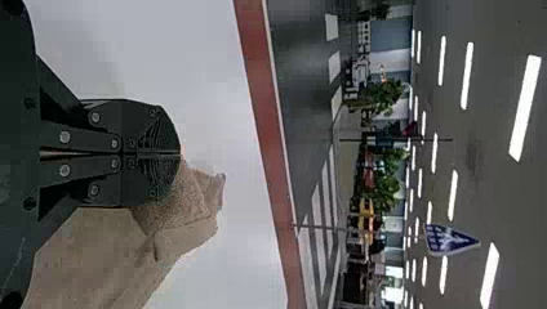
**How big is the depth gap between the spot at (462, 23) and the spot at (248, 77)? No need to be exact.**
How much farther the spot at (462, 23) is than the spot at (248, 77) from the camera: 3.2 m.

**How big is the depth gap between the spot at (358, 241) and the spot at (508, 101)? No need to be exact.**
How much farther the spot at (358, 241) is than the spot at (508, 101) from the camera: 4.3 m.

**How big is the depth gap between the spot at (512, 192) and the spot at (280, 285)? No need to be exact.**
How much farther the spot at (512, 192) is than the spot at (280, 285) from the camera: 2.9 m.

